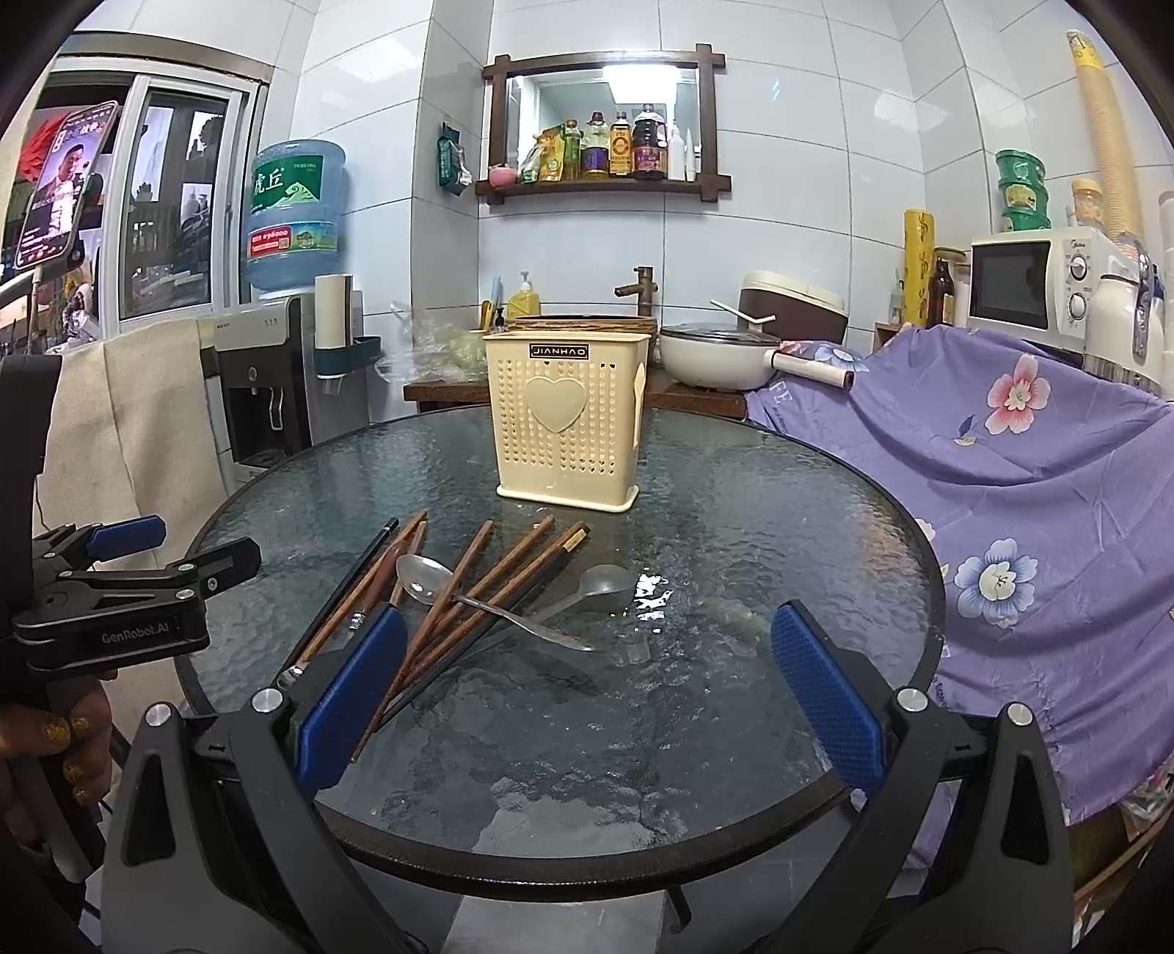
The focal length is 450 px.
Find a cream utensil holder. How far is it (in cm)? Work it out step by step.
Location: (564, 392)
Endpoints: (492, 413), (639, 423)
Size in pixels = sqrt((639 - 492)**2 + (423 - 413)**2) = 147 px
True size ~ 13.6 cm
Depth = focal length * true size / size in pixels = 450 * 13.6 / 147 = 41.6 cm
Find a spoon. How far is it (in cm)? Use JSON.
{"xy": [422, 577], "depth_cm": 28.7}
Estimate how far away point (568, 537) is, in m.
0.357
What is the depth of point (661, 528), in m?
0.388
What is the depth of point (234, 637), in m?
0.221
